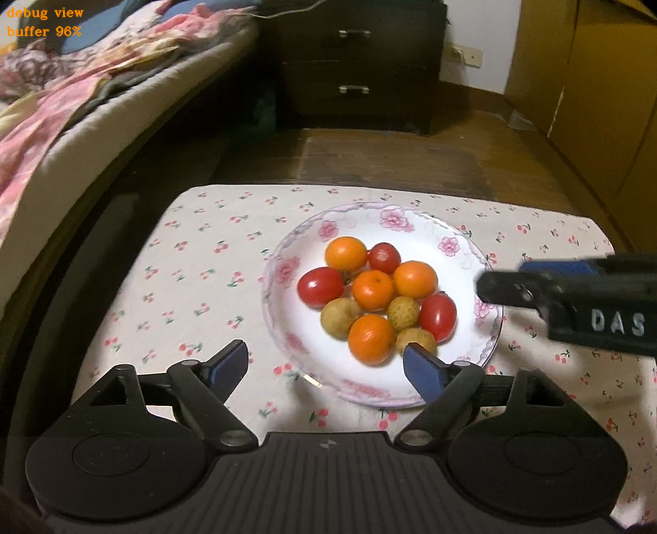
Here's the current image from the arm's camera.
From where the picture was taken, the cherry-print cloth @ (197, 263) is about 282 mm away.
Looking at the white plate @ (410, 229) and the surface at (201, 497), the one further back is the white plate @ (410, 229).
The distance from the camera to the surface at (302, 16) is 665 mm.
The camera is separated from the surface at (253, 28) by 646 mm.
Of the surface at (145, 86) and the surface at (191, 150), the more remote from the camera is the surface at (191, 150).
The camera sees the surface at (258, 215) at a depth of 324 mm.
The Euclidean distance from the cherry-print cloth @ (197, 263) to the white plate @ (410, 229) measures 208 mm.
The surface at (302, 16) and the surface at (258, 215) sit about 784 mm from each other.
